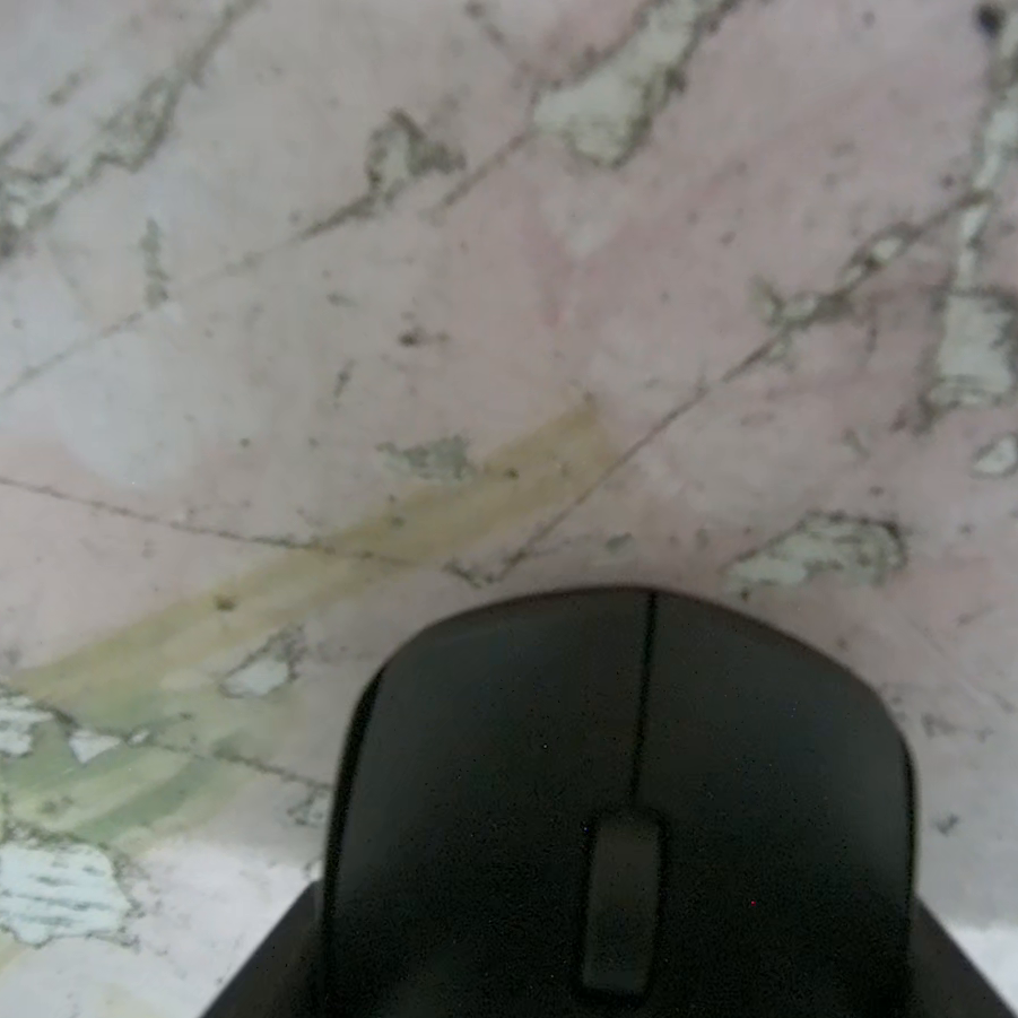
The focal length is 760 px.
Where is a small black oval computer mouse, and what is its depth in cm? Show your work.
Position in the image: (556, 908)
Edges: (327, 879), (912, 879)
Size in the image = 912 − 327 = 585 px
Actual size ≈ 5.9 cm
Depth = focal length × actual size ÷ size in the image = 760 × 5.9 ÷ 585 = 7.7 cm
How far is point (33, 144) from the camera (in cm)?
6.9
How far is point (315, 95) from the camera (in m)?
0.065
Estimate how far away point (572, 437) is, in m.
0.076
